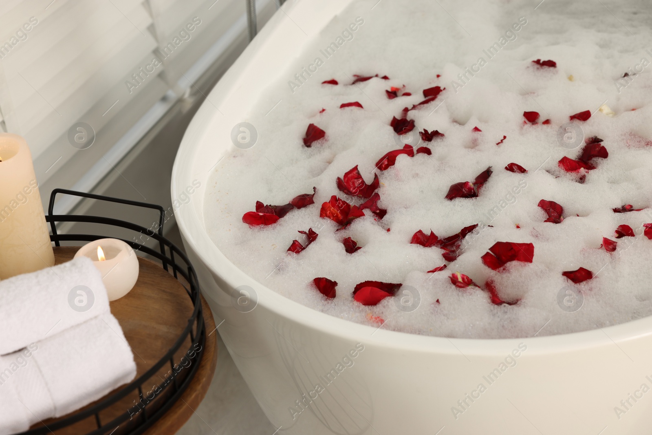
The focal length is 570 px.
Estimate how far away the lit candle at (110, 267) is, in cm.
96.7
